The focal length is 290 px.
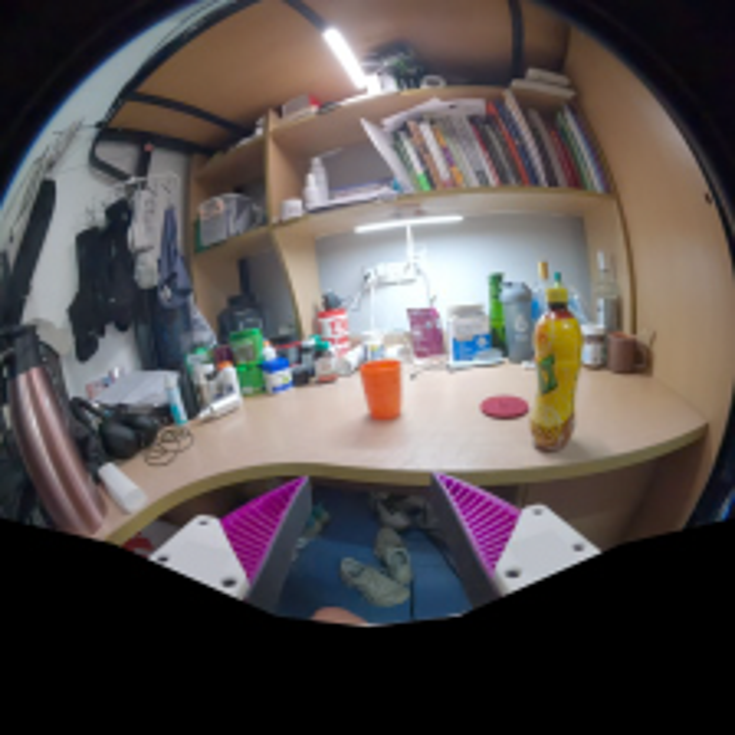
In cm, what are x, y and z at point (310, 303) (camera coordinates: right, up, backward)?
(-20.1, 21.1, -94.2)

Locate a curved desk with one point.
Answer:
(395, 454)

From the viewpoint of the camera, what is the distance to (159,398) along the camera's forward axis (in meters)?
0.523

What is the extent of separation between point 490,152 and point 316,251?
2.449 ft

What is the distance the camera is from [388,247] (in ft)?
3.239

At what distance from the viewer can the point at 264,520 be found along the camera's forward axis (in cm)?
10.1

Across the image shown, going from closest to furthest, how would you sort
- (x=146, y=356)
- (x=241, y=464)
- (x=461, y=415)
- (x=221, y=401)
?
(x=241, y=464), (x=461, y=415), (x=221, y=401), (x=146, y=356)

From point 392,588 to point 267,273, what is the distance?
1.368m

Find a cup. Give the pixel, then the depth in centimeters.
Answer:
(385, 388), 48.9 centimeters

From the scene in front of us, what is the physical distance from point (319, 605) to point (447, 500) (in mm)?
1059

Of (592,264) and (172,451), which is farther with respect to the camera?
(592,264)

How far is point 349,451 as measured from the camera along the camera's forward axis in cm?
41.1

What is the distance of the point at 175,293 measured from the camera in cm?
66.0

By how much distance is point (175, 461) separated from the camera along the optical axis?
15.84 inches

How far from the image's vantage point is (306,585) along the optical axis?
2.797 feet

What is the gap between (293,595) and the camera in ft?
2.614

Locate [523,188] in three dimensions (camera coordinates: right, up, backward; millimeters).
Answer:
(378, 435, -523)

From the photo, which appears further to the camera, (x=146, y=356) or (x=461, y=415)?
(x=146, y=356)

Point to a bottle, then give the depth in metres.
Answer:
[559, 369], 0.285 metres

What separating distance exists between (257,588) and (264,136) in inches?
40.16
